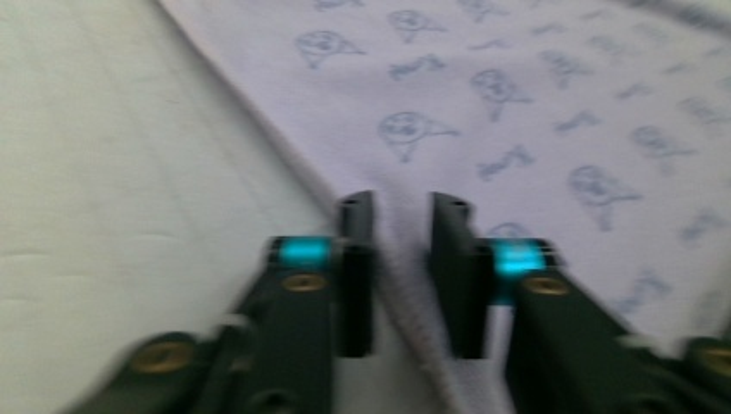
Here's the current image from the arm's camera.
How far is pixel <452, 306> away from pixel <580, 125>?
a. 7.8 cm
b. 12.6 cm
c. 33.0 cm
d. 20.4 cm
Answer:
b
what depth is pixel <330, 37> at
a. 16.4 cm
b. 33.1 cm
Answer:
a
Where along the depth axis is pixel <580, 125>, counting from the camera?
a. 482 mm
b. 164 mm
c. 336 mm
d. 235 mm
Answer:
b
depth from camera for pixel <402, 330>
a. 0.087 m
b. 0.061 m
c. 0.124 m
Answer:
a
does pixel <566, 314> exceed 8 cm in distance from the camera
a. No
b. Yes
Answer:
a
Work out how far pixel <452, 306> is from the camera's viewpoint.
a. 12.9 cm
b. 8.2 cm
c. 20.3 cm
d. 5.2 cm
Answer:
b
